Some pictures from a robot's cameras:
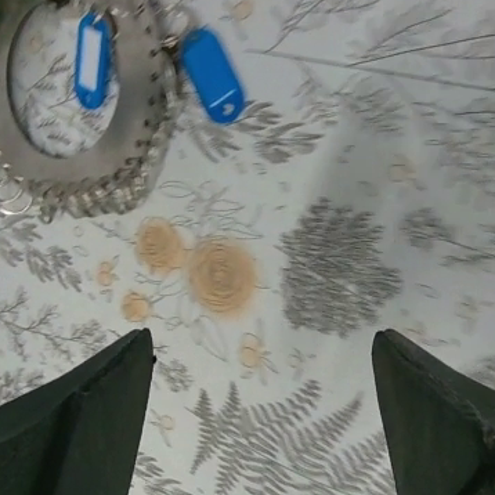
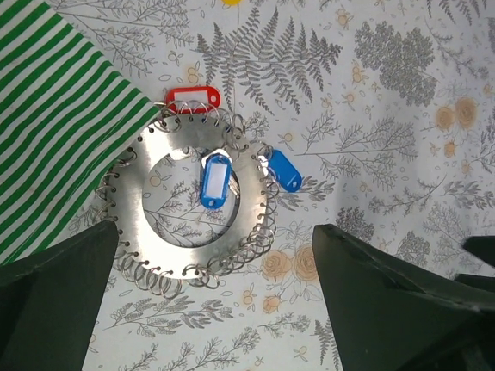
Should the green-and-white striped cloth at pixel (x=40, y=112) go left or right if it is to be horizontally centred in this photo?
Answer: Right.
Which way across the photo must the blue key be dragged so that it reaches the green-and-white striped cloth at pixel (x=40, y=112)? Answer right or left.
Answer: Left.
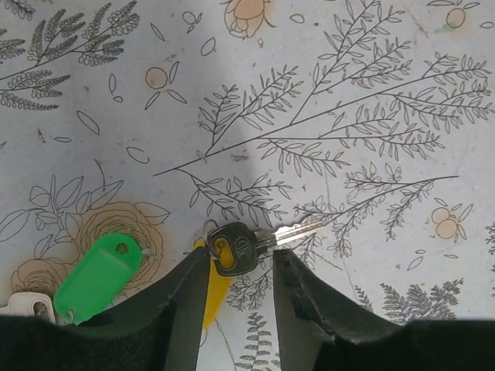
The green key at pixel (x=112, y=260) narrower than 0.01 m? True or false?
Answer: False.
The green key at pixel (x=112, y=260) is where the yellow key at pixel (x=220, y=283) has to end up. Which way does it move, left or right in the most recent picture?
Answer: Left.
